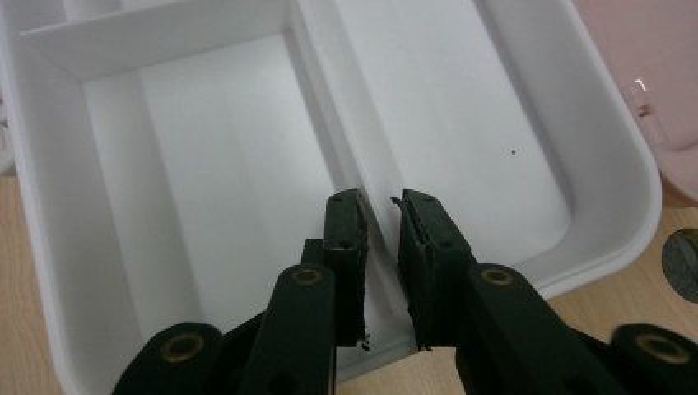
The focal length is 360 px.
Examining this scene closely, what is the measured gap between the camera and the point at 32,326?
0.647ft

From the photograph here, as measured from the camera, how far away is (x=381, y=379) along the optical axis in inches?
8.09

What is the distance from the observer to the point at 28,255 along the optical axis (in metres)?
0.204

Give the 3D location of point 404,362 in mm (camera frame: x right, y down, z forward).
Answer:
(33, 96, 208)

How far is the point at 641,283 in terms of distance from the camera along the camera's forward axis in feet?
0.748

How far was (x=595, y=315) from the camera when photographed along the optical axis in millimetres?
222

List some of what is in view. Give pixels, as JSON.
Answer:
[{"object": "tray", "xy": [204, 165]}]

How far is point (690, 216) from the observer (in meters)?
0.239

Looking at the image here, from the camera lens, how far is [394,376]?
20.6cm

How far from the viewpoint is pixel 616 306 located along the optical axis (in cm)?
22.4

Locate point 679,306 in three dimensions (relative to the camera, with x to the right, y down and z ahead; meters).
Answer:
(0.212, 0.069, 0.227)
